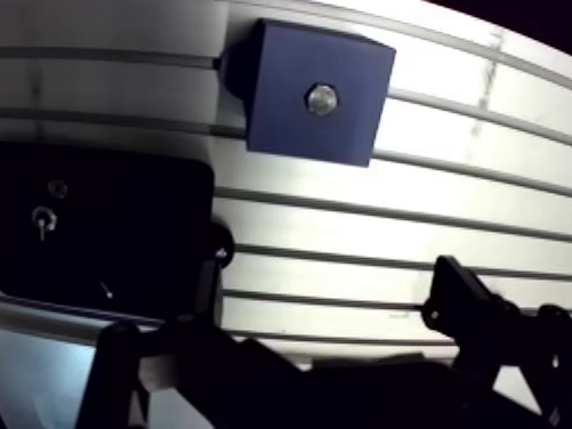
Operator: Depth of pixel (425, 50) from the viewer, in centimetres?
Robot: about 29.5cm
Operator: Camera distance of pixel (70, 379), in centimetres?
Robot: about 42.1cm
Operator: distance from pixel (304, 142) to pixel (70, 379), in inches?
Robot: about 14.9in
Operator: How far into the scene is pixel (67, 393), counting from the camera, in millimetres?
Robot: about 434mm
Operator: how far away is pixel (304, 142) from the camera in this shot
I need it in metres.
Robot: about 0.250m
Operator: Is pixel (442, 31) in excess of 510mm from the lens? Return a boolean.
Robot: false
